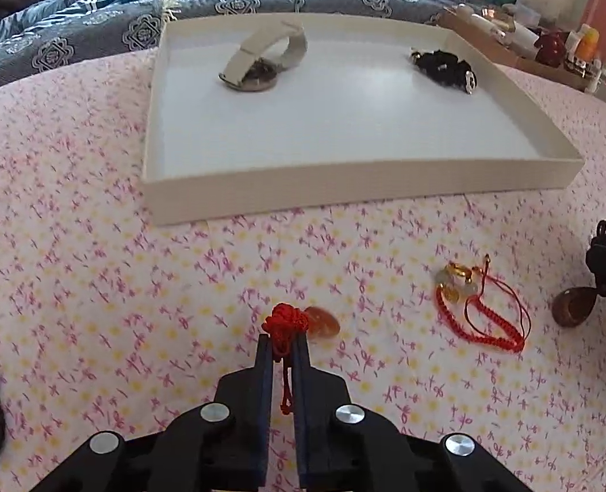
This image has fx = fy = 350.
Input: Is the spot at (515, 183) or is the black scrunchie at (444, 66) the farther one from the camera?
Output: The black scrunchie at (444, 66), by depth.
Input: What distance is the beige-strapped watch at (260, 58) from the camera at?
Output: Roughly 268 millimeters from the viewpoint.
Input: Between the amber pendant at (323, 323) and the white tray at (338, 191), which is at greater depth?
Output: The white tray sits farther back.
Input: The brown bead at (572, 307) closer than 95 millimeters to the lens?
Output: No.
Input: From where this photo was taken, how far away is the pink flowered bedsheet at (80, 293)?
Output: 152 millimeters from the camera.
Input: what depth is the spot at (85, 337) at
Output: Its depth is about 140 millimeters.
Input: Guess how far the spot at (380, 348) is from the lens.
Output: Somewhere near 155 millimeters.
